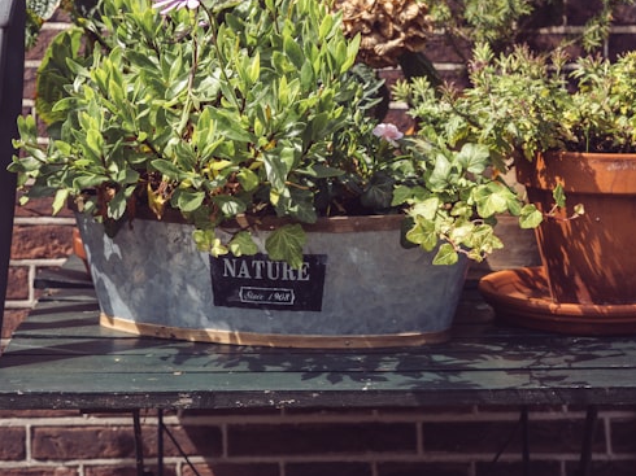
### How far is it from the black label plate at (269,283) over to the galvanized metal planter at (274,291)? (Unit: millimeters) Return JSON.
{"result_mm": 8}

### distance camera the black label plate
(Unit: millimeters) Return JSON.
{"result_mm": 1158}

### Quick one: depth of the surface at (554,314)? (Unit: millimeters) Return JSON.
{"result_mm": 1239}

